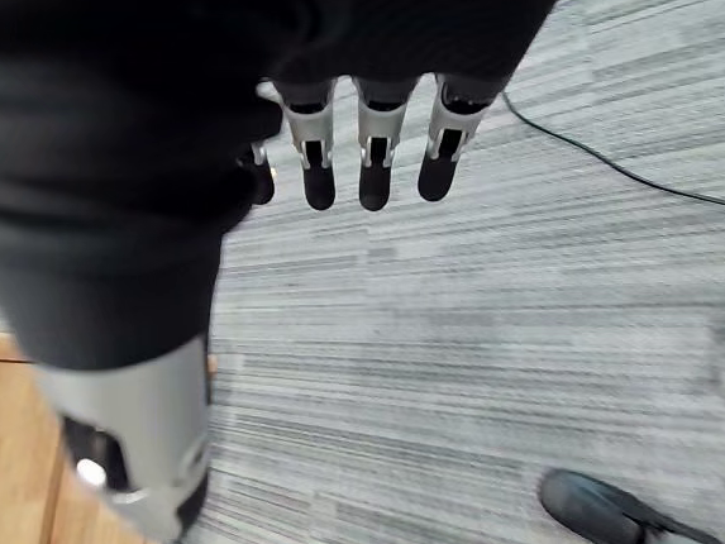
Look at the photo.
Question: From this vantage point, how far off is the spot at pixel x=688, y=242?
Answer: 528 millimetres.

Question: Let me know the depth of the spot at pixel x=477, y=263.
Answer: 641 millimetres.

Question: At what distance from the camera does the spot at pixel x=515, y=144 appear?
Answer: 679 millimetres.

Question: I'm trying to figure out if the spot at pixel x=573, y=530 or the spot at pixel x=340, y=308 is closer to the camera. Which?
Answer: The spot at pixel x=573, y=530.

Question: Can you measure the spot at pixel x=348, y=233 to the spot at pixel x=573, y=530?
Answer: 576 millimetres.

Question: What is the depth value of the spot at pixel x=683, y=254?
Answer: 526 millimetres.

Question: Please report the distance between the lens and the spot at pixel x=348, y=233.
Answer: 779 millimetres.

